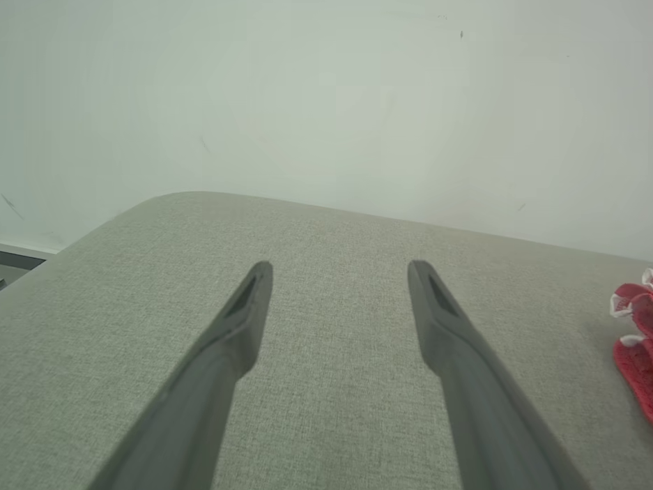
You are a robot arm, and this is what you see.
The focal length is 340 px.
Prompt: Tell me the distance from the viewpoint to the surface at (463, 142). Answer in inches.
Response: roughly 22.2 inches

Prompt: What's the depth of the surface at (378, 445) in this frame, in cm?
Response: roughly 18.7 centimeters

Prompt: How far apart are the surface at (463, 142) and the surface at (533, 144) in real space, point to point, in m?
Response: roughly 0.115 meters

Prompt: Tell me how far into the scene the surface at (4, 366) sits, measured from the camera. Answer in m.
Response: roughly 0.214 meters

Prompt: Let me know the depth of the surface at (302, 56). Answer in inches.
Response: roughly 21.3 inches

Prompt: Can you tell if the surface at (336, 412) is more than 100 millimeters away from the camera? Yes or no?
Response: yes

